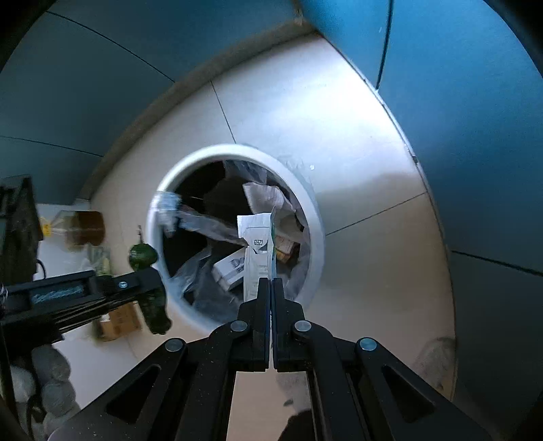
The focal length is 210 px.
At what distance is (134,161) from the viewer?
1.940 feet

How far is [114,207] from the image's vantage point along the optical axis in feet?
2.075

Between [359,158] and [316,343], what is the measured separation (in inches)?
16.09

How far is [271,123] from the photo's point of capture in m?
0.443

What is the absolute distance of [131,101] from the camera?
423 millimetres

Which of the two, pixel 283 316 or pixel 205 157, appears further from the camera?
pixel 205 157

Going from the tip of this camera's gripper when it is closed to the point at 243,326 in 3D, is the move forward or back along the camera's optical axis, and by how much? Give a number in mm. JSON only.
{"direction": "back", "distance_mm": 56}

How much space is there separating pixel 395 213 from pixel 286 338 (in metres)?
0.393

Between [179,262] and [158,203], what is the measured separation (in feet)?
0.319

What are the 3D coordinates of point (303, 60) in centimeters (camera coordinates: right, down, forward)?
(8.6, -43.7, 40.9)

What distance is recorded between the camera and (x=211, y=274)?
317 millimetres

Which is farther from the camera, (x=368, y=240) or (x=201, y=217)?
(x=368, y=240)

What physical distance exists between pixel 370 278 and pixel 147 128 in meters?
0.808

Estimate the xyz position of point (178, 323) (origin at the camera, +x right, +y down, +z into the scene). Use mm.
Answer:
(-282, 294, 545)

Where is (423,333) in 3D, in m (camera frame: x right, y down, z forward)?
(0.360, 0.250, 0.343)

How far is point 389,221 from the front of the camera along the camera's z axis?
0.372 meters

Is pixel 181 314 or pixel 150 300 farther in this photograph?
pixel 181 314

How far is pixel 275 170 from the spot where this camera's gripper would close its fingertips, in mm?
127

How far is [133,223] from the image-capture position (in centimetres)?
59.4

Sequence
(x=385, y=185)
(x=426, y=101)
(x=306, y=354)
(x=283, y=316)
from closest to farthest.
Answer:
(x=306, y=354) < (x=283, y=316) < (x=426, y=101) < (x=385, y=185)

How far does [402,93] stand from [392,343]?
518mm

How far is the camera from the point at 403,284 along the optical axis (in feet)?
1.190

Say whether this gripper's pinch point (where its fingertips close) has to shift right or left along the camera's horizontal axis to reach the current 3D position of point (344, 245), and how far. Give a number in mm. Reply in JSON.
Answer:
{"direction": "right", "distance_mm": 149}

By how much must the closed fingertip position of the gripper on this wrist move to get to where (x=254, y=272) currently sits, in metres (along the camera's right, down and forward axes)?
(-0.013, -0.005, 0.014)

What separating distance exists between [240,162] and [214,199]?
0.091 m

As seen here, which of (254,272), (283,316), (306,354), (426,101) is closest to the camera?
(306,354)

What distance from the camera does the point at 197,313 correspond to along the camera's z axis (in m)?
0.255
